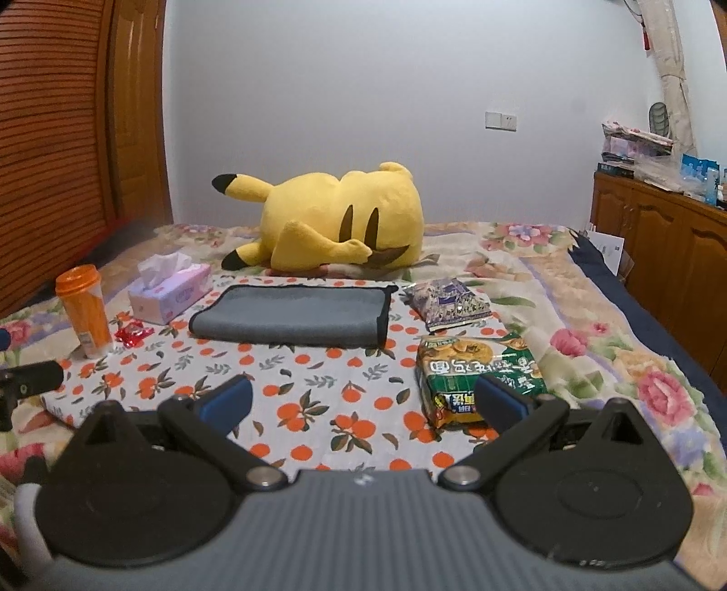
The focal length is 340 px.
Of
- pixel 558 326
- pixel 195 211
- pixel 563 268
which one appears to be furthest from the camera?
pixel 195 211

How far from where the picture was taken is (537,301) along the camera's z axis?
0.593 metres

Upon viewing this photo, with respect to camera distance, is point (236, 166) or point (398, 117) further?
point (236, 166)

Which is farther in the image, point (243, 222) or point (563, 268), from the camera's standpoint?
point (243, 222)

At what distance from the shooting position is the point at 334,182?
0.756 m

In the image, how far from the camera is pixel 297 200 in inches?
28.04

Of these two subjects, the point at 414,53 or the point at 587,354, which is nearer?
the point at 587,354

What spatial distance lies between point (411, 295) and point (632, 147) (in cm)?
154.0

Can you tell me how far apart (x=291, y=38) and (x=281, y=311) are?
5.519 ft

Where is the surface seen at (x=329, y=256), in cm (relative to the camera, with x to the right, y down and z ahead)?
(-7.4, -8.7, 68.2)

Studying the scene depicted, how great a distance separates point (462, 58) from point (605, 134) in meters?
0.888

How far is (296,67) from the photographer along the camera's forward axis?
4.790 ft

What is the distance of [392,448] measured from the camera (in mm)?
292

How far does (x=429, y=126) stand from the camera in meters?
1.538

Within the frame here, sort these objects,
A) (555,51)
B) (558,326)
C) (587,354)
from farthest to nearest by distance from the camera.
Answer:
1. (555,51)
2. (558,326)
3. (587,354)

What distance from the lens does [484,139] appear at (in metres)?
1.522

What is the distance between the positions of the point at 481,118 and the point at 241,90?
1.317m

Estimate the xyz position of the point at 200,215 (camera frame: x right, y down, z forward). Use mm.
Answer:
(-1042, -523, 1895)

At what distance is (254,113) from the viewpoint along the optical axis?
5.225ft

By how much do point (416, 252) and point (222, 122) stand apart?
1575 millimetres

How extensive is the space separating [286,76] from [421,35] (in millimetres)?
749

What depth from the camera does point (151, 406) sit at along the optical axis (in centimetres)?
32.7

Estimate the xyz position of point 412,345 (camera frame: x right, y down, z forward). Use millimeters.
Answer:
(64, 64, 456)
